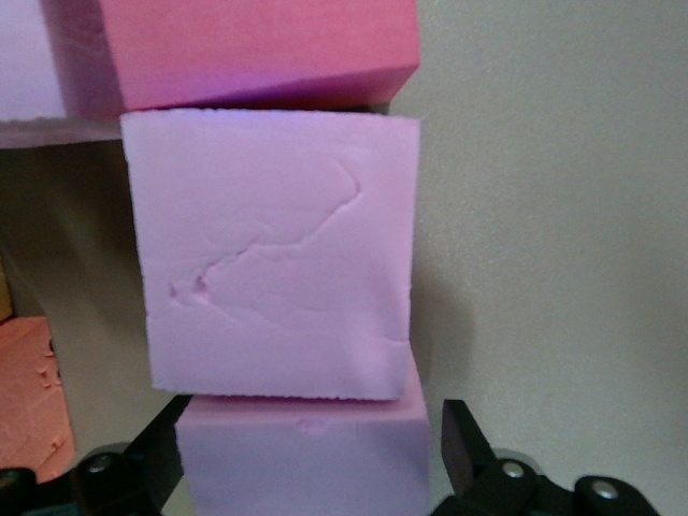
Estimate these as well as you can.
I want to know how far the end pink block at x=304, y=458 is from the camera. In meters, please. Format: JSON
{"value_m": 0.098}
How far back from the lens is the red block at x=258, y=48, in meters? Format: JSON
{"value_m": 0.076}
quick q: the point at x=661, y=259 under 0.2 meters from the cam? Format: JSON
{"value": true}
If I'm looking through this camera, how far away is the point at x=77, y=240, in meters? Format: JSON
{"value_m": 0.147}
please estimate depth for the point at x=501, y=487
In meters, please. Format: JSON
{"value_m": 0.098}
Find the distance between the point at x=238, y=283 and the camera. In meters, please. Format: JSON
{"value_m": 0.089}
